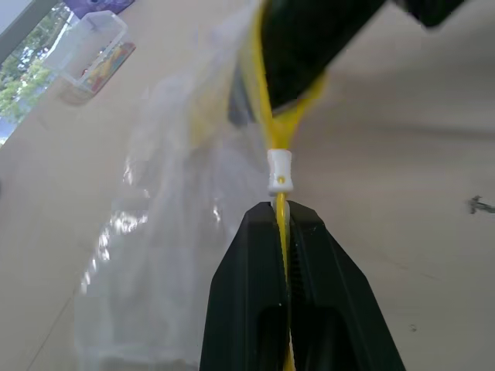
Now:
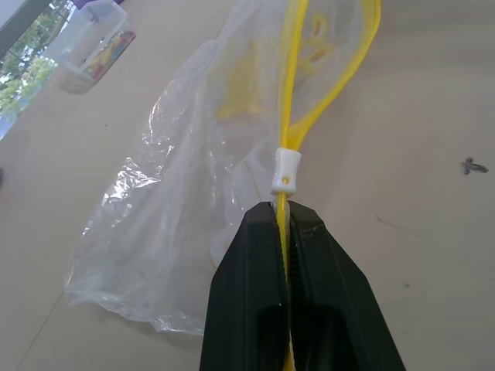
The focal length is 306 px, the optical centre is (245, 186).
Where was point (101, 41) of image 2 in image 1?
[101, 52]
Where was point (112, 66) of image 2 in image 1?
[112, 78]
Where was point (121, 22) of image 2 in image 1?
[121, 34]
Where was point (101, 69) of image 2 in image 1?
[101, 81]
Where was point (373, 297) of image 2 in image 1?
on the gripper
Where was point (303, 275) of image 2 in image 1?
on the gripper
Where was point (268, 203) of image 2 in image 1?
on the gripper
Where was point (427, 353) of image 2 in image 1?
out of view
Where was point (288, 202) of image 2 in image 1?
on the gripper
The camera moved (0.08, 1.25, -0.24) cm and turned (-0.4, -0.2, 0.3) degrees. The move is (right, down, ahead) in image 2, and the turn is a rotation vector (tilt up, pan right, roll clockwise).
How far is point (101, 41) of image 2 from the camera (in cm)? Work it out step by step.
Same point in image 1: (101, 52)
Lens distortion: small
Without the rotation = (101, 52) rotated by (0.4, 0.2, -0.3) degrees = (101, 50)
Shift in y = 50 − 41 = 9 px, too small to triangulate
Estimated depth ≈ 36.7 cm
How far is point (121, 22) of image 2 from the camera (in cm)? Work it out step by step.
Same point in image 1: (121, 34)
Lens distortion: small
Without the rotation = (121, 34) rotated by (0.4, 0.2, -0.3) degrees = (121, 32)
Shift in y = 32 − 22 = 10 px
Pixels from centre = 32 − 186 = -154 px
Depth = (focal length × move down − pixels from centre × move ahead) / shift = (306 × 1.25 − (-154) × (-0.24)) / 10 = (382.5 − 36.96) / 10 = 345.54 / 10 = 34.6 cm
